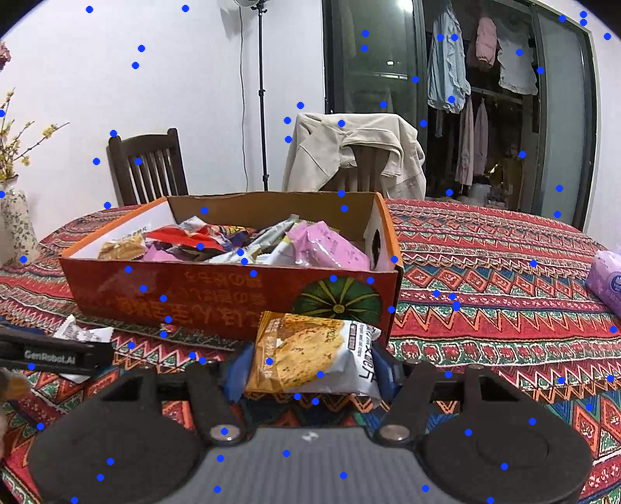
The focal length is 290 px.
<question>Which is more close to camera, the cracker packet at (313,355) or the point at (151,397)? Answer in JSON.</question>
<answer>{"answer": "point at (151,397)"}</answer>
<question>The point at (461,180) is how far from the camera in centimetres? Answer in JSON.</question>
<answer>{"answer_cm": 268.7}</answer>
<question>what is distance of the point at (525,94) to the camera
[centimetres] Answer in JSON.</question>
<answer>{"answer_cm": 179.8}</answer>
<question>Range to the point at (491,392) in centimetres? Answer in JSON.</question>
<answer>{"answer_cm": 7.1}</answer>
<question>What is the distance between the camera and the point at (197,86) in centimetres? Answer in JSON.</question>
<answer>{"answer_cm": 111.7}</answer>
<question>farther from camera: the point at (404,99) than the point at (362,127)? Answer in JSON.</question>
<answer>{"answer": true}</answer>
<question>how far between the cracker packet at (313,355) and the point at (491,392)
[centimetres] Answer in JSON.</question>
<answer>{"answer_cm": 7.7}</answer>
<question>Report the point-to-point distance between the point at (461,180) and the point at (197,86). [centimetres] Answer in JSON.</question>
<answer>{"answer_cm": 269.9}</answer>
